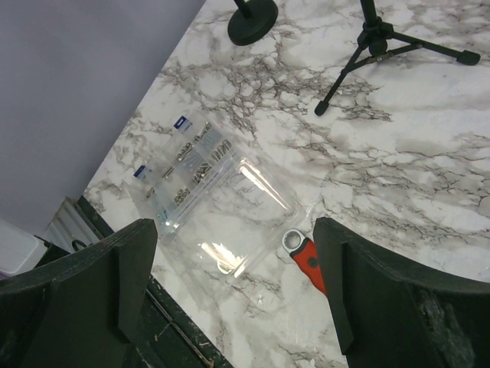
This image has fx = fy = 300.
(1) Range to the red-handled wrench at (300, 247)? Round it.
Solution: Approx. 38 centimeters.
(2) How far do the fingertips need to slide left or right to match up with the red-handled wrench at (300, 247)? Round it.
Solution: 7 centimeters right.
